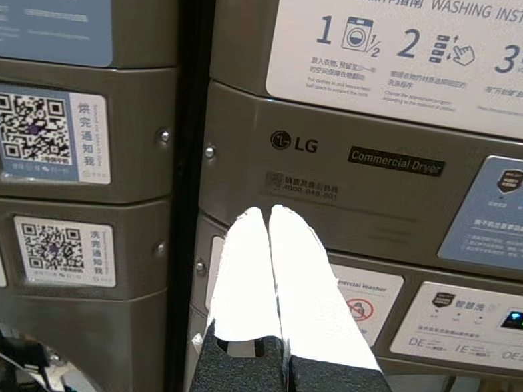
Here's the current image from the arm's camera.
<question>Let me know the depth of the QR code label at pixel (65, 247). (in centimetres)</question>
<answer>46 centimetres</answer>
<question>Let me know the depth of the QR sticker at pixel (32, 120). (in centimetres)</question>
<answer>37 centimetres</answer>
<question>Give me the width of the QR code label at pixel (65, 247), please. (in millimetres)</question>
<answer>98 millimetres</answer>
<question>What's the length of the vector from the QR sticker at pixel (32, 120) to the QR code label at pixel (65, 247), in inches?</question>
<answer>5 inches</answer>
